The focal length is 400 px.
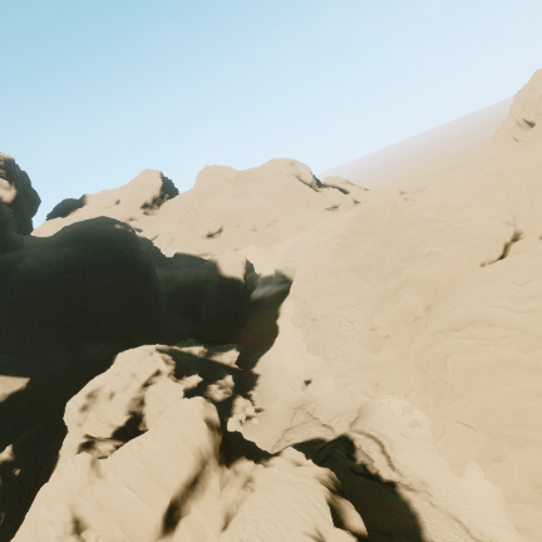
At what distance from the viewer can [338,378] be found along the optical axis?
4328cm

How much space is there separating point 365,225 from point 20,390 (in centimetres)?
4285

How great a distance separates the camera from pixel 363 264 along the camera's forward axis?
46.5 meters

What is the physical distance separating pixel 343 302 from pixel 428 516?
965 inches

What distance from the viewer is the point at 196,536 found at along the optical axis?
20.6m

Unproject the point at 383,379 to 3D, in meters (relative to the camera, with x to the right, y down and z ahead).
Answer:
(10.60, 10.41, 38.31)

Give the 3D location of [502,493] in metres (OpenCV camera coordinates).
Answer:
(13.54, 13.14, 23.77)

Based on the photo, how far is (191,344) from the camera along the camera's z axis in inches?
2174

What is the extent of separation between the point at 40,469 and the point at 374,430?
3329 cm

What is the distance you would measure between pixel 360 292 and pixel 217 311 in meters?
27.7

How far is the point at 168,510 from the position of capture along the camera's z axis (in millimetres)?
21486

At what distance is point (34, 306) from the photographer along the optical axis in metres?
50.3

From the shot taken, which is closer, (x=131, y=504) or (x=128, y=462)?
(x=131, y=504)

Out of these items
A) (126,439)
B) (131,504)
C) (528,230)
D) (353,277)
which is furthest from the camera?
(353,277)

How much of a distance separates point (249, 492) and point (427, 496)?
12309 millimetres

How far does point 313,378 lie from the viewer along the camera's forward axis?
4690 centimetres

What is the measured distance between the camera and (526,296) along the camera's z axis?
25621 millimetres

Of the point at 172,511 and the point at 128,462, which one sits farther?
the point at 128,462

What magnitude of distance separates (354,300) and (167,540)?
102 feet

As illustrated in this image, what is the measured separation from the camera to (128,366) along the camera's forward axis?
43.1 metres

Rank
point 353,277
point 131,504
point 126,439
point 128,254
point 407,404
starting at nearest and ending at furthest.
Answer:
point 131,504, point 407,404, point 126,439, point 353,277, point 128,254

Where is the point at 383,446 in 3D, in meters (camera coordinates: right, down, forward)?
(9.08, 14.31, 32.60)
